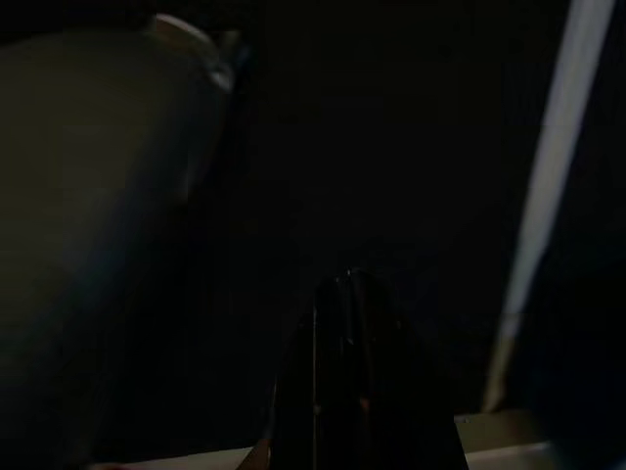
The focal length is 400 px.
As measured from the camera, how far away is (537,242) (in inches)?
26.00

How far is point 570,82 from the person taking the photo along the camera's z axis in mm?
563

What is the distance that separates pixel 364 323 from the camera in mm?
83

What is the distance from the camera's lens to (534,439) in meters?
0.835

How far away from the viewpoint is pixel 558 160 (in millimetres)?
605

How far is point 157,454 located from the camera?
2.570 feet

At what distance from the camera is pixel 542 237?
2.158ft
